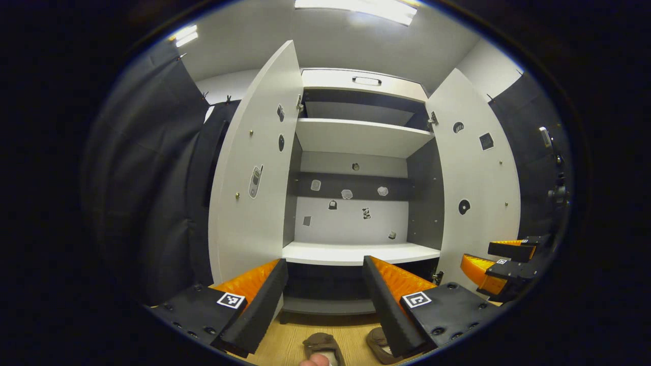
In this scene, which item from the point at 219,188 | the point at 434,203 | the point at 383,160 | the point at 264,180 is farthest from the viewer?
the point at 383,160

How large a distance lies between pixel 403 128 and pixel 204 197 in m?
1.11

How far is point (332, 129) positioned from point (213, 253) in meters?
0.51

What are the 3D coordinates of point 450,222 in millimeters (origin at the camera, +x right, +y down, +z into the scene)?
(360, 115, 352)

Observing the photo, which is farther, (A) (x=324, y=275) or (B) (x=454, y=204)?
(A) (x=324, y=275)

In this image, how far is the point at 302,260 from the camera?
378 mm

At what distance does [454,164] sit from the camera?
353mm

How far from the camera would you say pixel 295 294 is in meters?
0.42

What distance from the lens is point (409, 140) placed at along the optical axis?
1.737ft

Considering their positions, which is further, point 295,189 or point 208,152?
point 208,152

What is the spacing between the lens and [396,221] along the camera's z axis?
0.65 meters

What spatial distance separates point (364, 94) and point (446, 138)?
339mm

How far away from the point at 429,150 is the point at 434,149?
0.04m

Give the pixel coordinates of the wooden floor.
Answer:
(285, 345)

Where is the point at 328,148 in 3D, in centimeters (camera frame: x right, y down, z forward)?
(1.5, -18.1, 66.3)

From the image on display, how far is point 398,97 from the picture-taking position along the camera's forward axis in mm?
478

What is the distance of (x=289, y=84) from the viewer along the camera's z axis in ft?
1.12

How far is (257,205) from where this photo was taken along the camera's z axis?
9.92 inches
